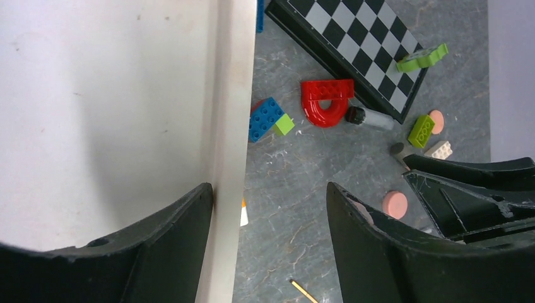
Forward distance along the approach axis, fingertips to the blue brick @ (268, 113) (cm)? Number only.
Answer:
20.7
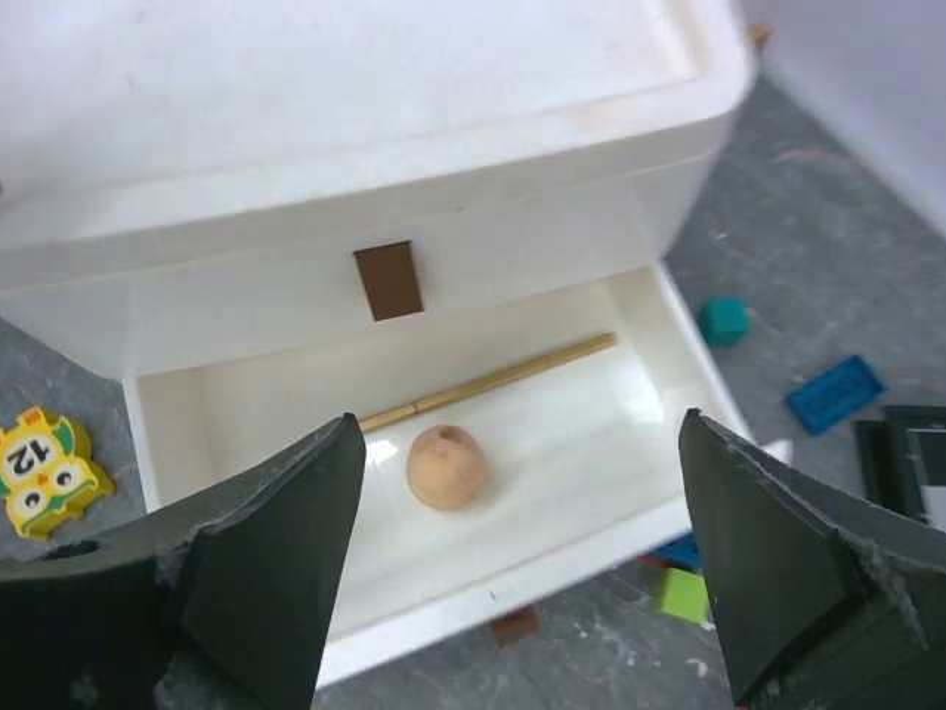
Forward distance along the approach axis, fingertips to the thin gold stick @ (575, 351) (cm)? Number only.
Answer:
13.9
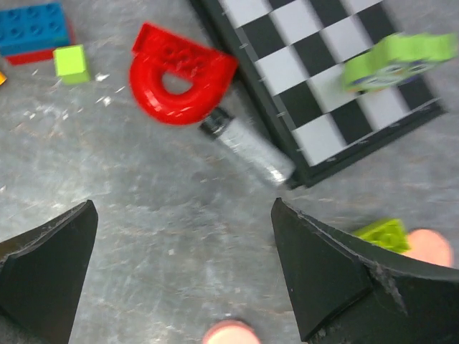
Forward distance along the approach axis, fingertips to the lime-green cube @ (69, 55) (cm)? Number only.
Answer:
17.7
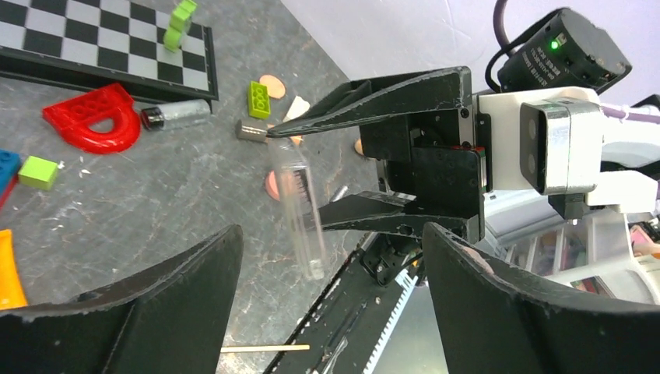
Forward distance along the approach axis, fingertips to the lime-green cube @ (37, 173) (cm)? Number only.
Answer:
16.0
